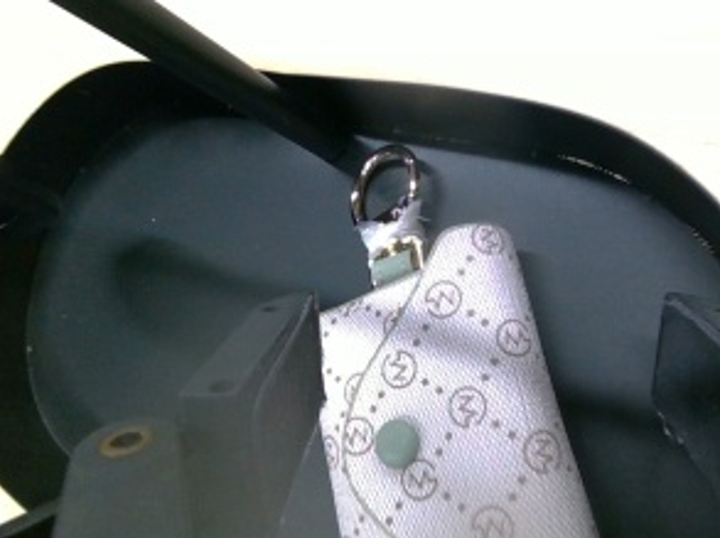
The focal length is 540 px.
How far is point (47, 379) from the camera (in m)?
0.223
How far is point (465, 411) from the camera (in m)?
0.114
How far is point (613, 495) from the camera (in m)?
0.122
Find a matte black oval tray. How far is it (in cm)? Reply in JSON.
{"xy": [202, 227], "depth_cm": 19.8}
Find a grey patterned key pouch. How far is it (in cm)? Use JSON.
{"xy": [455, 475], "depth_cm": 11.2}
